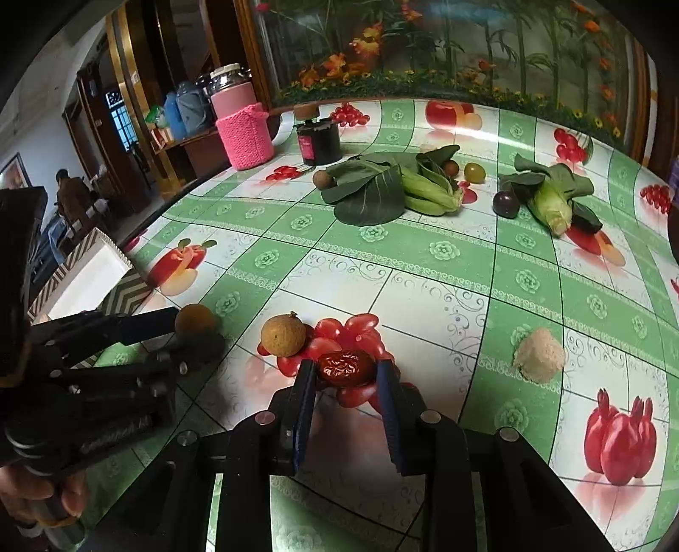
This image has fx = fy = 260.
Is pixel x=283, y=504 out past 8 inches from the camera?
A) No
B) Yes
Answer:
A) No
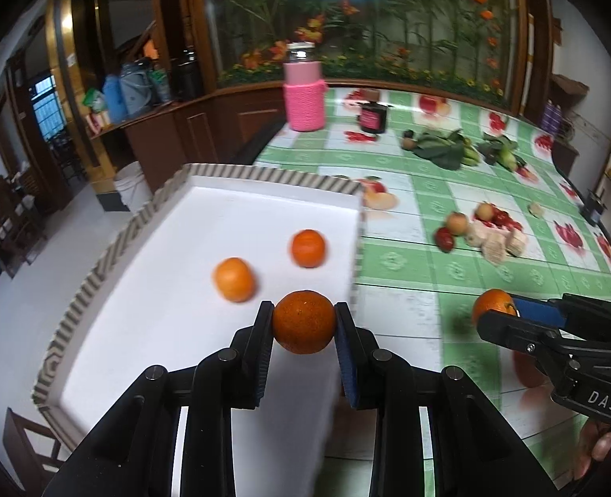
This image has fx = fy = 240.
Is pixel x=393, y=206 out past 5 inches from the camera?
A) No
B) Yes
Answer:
B) Yes
